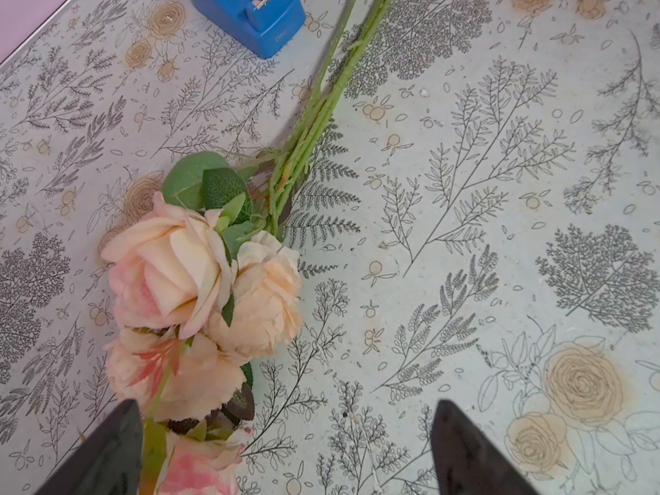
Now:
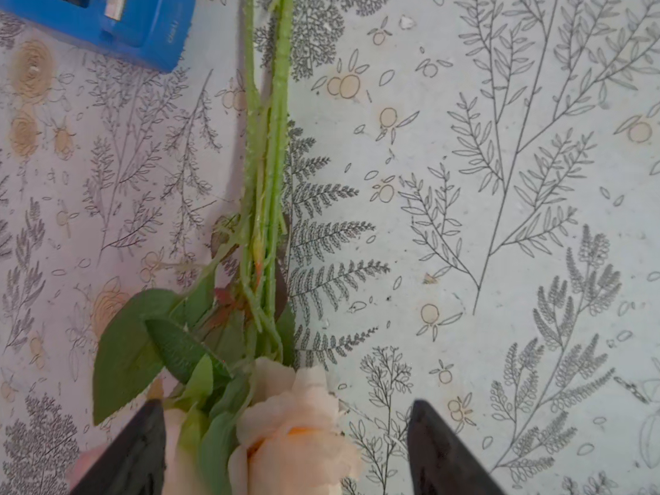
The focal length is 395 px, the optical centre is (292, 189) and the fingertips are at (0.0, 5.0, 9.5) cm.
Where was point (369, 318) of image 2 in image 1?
[334, 258]
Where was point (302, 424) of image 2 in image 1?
[278, 271]
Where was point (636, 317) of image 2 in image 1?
[500, 309]
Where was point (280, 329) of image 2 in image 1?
[278, 227]
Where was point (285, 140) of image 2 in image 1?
[325, 125]
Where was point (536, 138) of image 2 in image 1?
[476, 184]
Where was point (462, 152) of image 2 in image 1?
[431, 176]
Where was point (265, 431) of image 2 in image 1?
[256, 259]
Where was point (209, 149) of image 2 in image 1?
[270, 114]
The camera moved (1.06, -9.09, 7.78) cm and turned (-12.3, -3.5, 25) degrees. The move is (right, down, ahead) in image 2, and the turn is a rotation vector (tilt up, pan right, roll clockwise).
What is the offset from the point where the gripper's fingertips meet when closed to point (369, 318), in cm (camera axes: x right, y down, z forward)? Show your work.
Match in image 1: (334, 258)
Lens distortion: small
Corrected for the turn = (334, 258) rotated by (12.3, 3.5, -25) degrees = (365, 146)
Parallax in y = 146 - 318 = -172 px
Pixels from centre = 146 - 189 = -43 px
Depth = (focal length × move down - pixels from centre × move ahead) / parallax = (395 × (-9.09) - (-43) × 7.78) / (-172) = (-3590.55 - (-334.54)) / (-172) = -3256.01 / (-172) = 18.9 cm
Right of the camera ≈ 3.7 cm
Down from the camera ≈ 5.8 cm
From the fingertips = (right, down, depth) - fingertips = (3.7, 5.8, 18.9) - (0.0, 5.0, 9.5) = (3.7, 0.8, 9.4) cm
Between the fingers? no
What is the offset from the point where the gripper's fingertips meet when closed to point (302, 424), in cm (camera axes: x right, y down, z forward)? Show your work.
Match in image 1: (278, 271)
Lens distortion: small
Corrected for the turn = (278, 271) rotated by (12.3, 3.5, -25) degrees = (319, 181)
Parallax in y = 181 - 424 = -243 px
Pixels from centre = 181 - 189 = -8 px
Depth = (focal length × move down - pixels from centre × move ahead) / parallax = (395 × (-9.09) - (-8) × 7.78) / (-243) = (-3590.55 - (-62.24)) / (-243) = -3528.31 / (-243) = 14.5 cm
Right of the camera ≈ 0.4 cm
Down from the camera ≈ 8.0 cm
From the fingertips = (right, down, depth) - fingertips = (0.4, 8.0, 14.5) - (0.0, 5.0, 9.5) = (0.4, 3.0, 5.0) cm
Between the fingers? no
